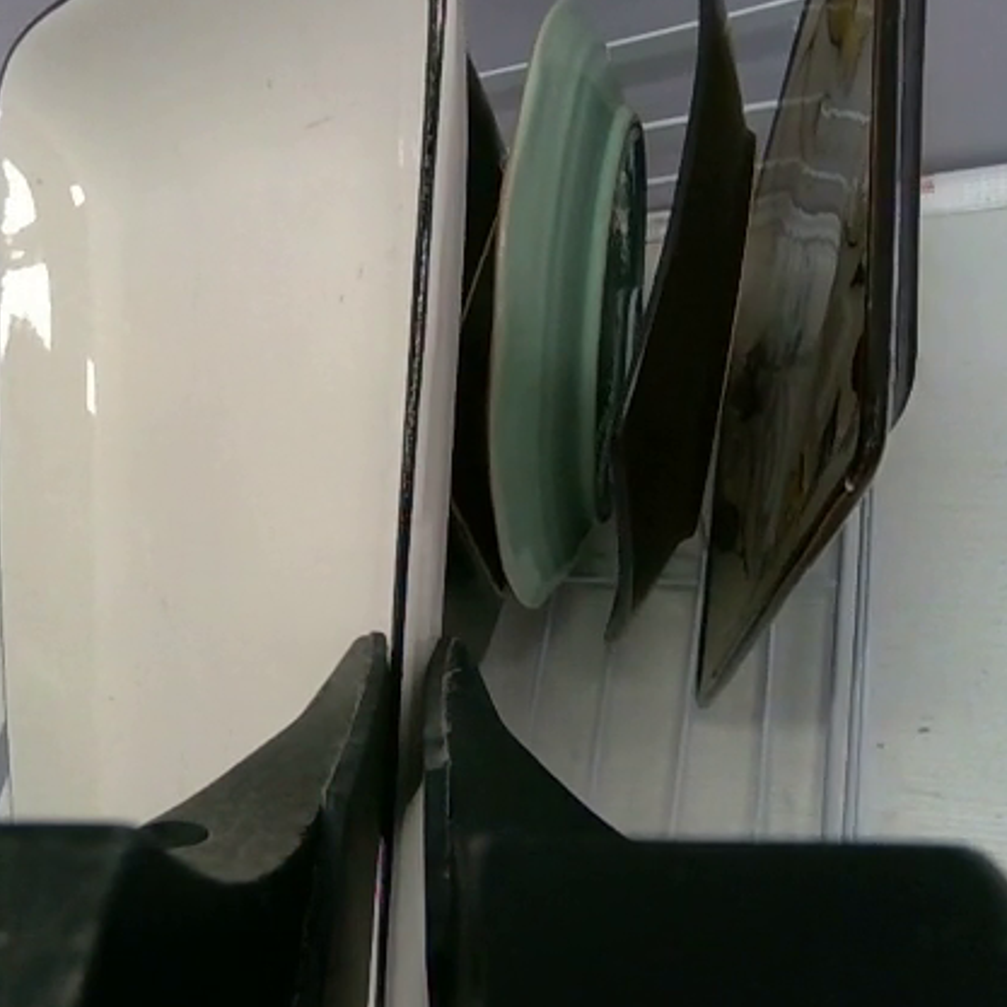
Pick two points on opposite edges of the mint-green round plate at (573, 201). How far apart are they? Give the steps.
True size ≈ 17.4 cm
Opposite edges: (549, 594), (584, 23)
Size in pixels = √((584 − 549)² + (594 − 23)²) = 572 px
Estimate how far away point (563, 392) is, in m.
0.263
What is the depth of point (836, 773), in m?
0.336
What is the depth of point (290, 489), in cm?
20.5
